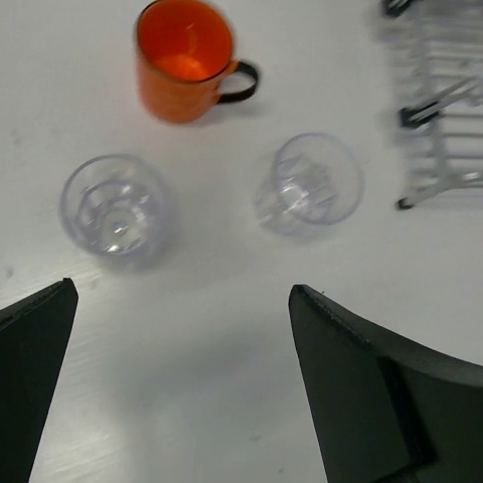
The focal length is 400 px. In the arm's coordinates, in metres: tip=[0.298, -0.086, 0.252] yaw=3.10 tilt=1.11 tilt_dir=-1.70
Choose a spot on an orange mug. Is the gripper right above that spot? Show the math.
Orange mug: pixel (183, 58)
Where the gripper would land: (149, 316)
Gap right in the picture ≈ 0.024 m
Gap up in the picture ≈ 0.267 m
Picture right, in the arm's axes = (cos(yaw), sin(yaw)) = (cos(3.10), sin(3.10)) = (-0.999, 0.042)
Picture up, in the arm's axes = (-sin(yaw), cos(yaw)) = (-0.042, -0.999)
Move = gap right · picture right + gap up · picture up = 0.024 · (-0.999, 0.042) + 0.267 · (-0.042, -0.999) = (-0.035, -0.266) m
Target = tip + move = (0.298, -0.086) + (-0.035, -0.266) = (0.263, -0.352) m
Length of the move = √((-0.035)² + (-0.266)²) = 0.268 m
Lined up (within 0.02 m)? 0.268 ≥ 0.02, so no
